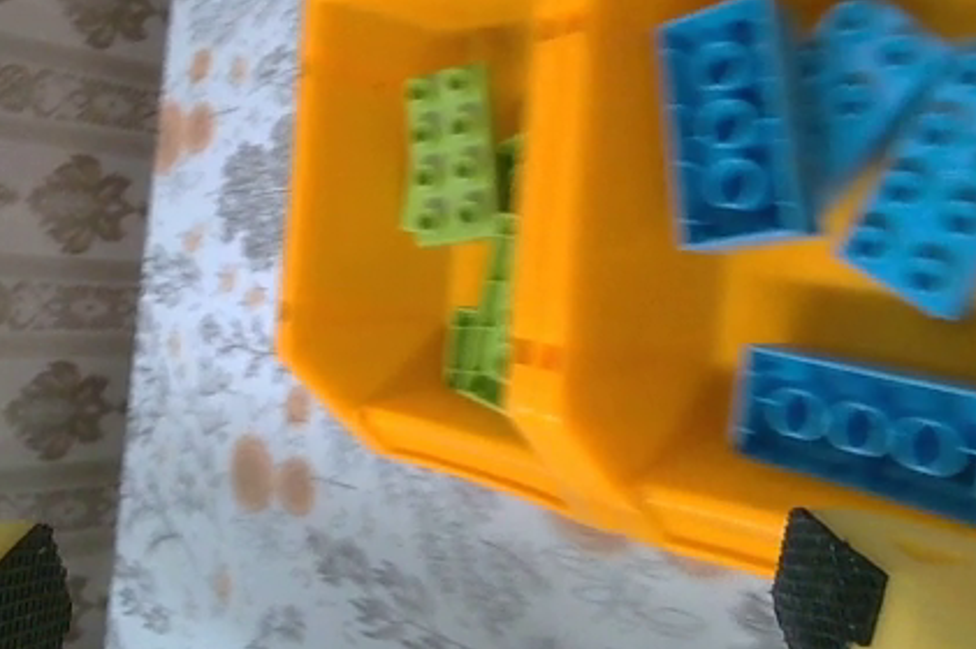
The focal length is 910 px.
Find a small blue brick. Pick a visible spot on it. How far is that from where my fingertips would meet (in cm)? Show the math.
Where the fingertips would meet: at (421, 557), depth ≈ 9.3 cm
Small blue brick: at (921, 443), depth ≈ 21.9 cm
Forward = object depth - fingertip depth = 21.9 - 9.3 = 12.6 cm
Right of the fingertips ≈ 12.4 cm
Down from the fingertips ≈ 2.1 cm
Distance = √(forward² + right² + down²) = √(12.6² + 12.4² + 2.1²) = 17.8 cm
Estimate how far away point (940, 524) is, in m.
0.211
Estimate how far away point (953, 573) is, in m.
0.073
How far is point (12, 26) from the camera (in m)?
0.582
